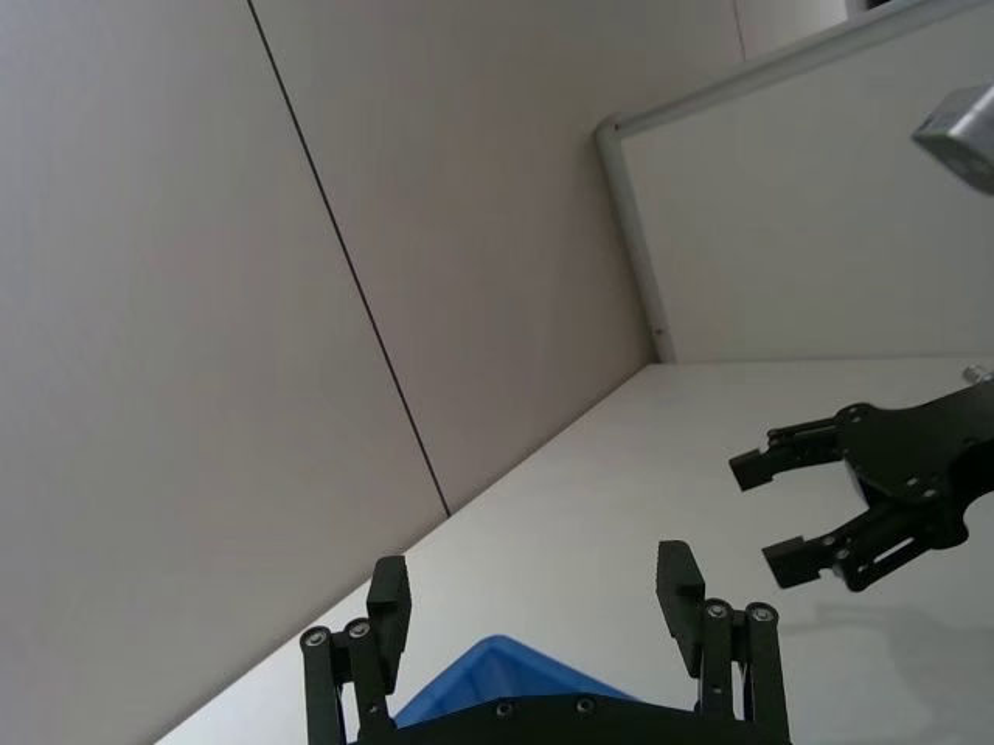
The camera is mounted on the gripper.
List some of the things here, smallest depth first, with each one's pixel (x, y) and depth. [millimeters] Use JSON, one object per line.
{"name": "blue plastic bin", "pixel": [497, 666], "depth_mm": 332}
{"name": "whiteboard", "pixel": [786, 207], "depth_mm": 695}

